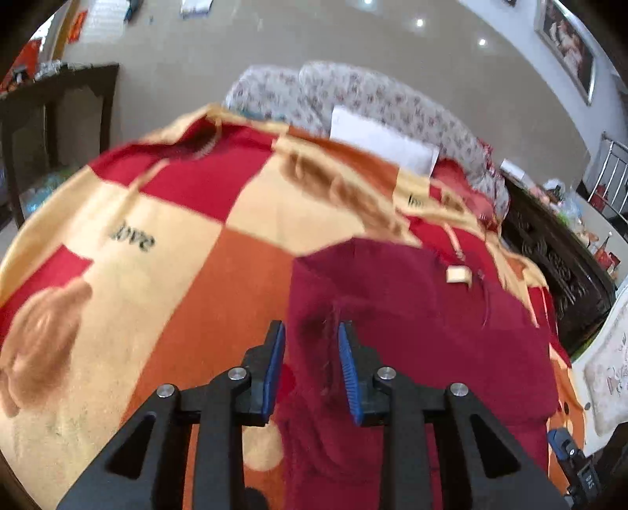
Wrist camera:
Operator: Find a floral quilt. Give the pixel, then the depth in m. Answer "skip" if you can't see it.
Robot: [353, 94], 0.699 m
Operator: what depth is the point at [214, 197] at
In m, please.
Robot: Maybe 0.234 m.
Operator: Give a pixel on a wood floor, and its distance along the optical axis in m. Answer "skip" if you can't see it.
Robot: skip
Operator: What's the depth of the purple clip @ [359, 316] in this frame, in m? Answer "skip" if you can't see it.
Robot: skip
